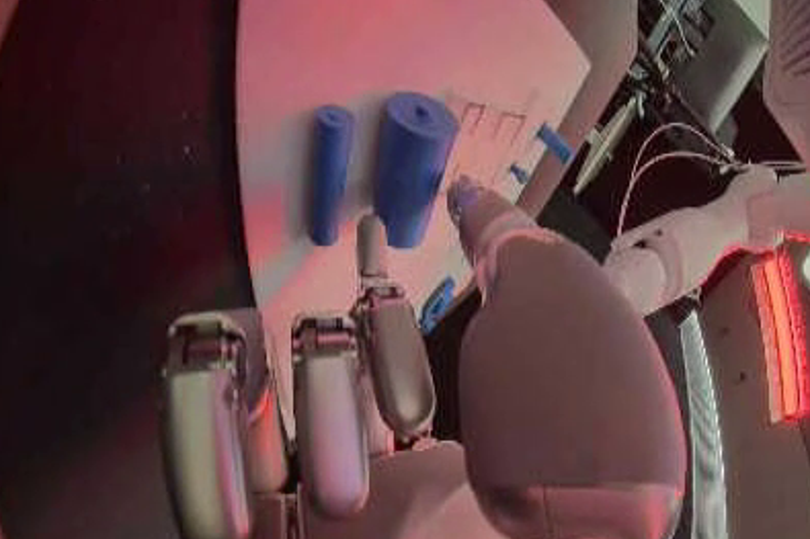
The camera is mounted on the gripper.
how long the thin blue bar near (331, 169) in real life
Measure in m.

0.047 meters

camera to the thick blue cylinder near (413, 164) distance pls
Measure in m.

0.107 meters

